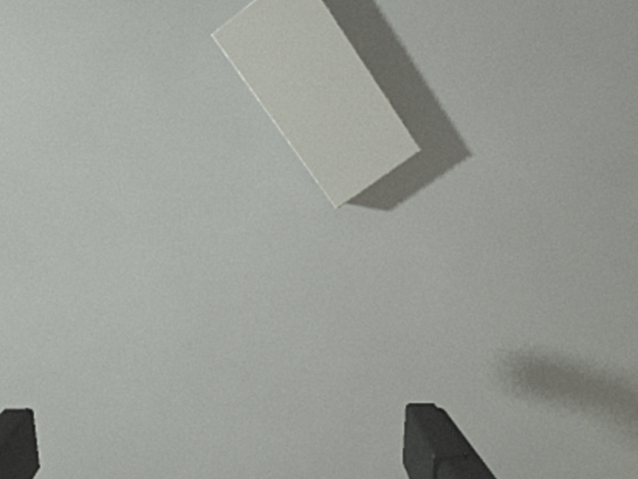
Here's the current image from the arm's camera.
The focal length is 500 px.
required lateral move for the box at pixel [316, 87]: Right
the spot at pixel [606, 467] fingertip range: 25 centimeters
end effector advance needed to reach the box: 10 centimeters
